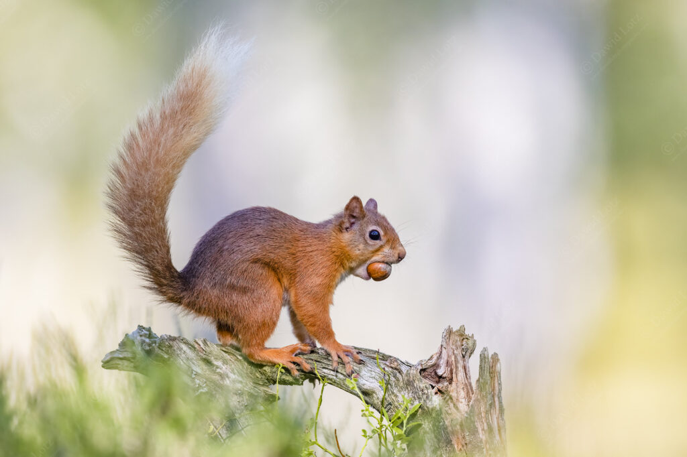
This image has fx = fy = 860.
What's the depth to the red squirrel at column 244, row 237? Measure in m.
0.779 m
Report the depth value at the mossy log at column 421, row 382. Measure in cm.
67.5 cm
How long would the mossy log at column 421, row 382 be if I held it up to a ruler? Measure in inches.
12.4 in
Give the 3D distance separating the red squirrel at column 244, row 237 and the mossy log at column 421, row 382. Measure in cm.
21.5 cm
